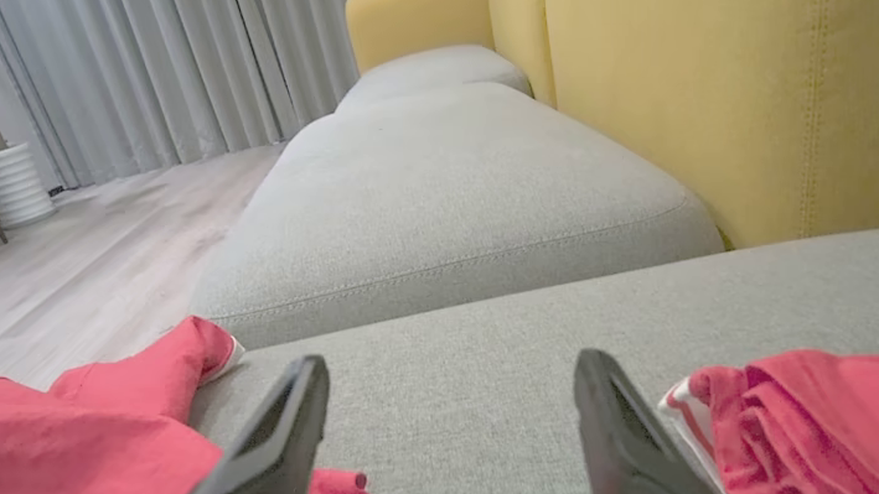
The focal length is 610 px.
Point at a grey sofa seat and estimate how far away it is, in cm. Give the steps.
Position in the image: (445, 198)
Edge pixels: (224, 244), (639, 158)
Span in pixels = √((639 − 224)² + (244 − 158)²) = 424 px
Actual span ≈ 48.8 cm
Depth = focal length × actual span / span in pixels = 610 × 48.8 / 424 = 70.2 cm
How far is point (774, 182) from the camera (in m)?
0.54
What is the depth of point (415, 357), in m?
0.34
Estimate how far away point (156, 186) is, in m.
3.16
